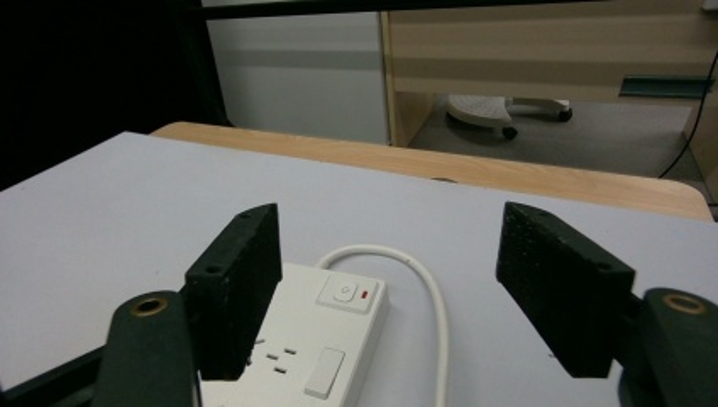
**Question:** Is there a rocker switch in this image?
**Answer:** Yes.

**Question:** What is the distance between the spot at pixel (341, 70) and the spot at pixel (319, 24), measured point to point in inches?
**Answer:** Roughly 7.3in.

